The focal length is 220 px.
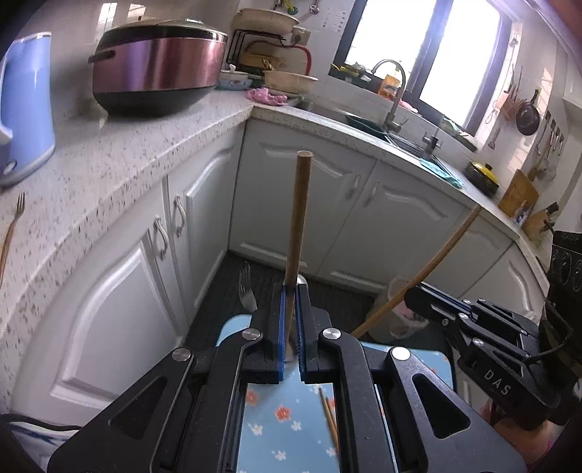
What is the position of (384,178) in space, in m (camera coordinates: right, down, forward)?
(0.318, -0.199, 0.675)

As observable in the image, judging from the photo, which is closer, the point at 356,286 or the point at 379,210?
the point at 379,210

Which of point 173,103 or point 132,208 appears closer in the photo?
point 132,208

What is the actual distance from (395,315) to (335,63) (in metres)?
1.193

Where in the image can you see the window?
[429,46]

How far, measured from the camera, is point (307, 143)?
2.106 feet

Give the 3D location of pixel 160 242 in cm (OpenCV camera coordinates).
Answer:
(-23.0, 0.7, 35.8)

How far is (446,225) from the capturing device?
73.7 cm

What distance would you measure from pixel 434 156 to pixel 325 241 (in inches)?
28.37

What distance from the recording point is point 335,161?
66.9cm

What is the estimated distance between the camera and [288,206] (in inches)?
32.13

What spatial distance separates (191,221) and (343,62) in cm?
101.4

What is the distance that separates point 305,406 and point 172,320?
41.4 centimetres

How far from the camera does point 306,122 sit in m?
0.583

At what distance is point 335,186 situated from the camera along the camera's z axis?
2.399 feet

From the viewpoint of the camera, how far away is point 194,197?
0.463 metres

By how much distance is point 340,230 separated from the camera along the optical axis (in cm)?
85.7

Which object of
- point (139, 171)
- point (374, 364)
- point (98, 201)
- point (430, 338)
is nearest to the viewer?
point (374, 364)
